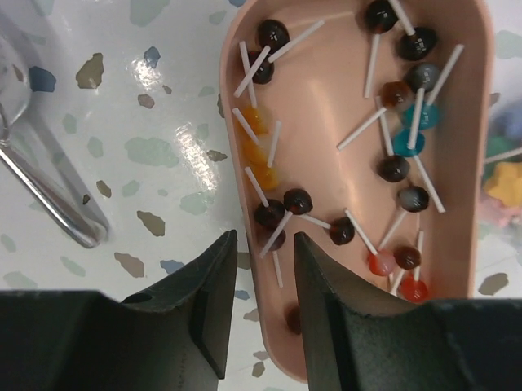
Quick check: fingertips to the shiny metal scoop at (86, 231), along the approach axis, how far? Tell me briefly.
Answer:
16 mm along the approach axis.
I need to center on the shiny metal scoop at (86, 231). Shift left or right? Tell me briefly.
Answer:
left
